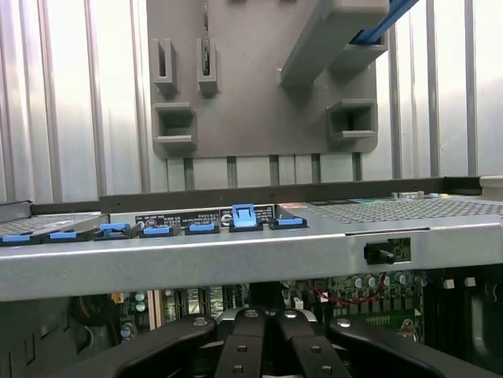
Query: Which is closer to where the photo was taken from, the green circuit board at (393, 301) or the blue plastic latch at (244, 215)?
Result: the blue plastic latch
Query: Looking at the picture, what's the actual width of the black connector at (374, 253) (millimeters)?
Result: 11 mm
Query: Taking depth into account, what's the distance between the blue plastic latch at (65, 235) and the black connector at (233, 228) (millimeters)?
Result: 75 mm
